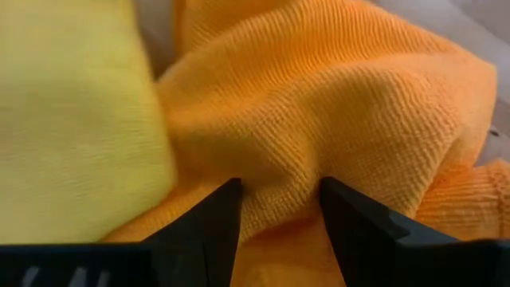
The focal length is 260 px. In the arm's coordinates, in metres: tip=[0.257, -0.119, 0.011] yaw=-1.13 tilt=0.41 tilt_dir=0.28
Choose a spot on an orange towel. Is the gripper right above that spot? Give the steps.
Orange towel: pixel (319, 104)
Spot straight below the gripper: (283, 188)
Gap right in the picture ≈ 0.010 m
Gap up in the picture ≈ 0.032 m
Picture right, in the arm's axes = (cos(yaw), sin(yaw)) = (cos(-1.13), sin(-1.13)) = (0.427, -0.904)
Picture up, in the arm's axes = (-sin(yaw), cos(yaw)) = (0.904, 0.427)
Move = gap right × picture right + gap up × picture up = 0.010 × (0.427, -0.904) + 0.032 × (0.904, 0.427) = (0.033, 0.005) m
Target = tip + move = (0.257, -0.119) + (0.033, 0.005) = (0.290, -0.114) m
Distance to move = √(0.033² + 0.005²) = 0.033 m
Lined up (within 0.02 m)? 0.033 ≥ 0.02, so no
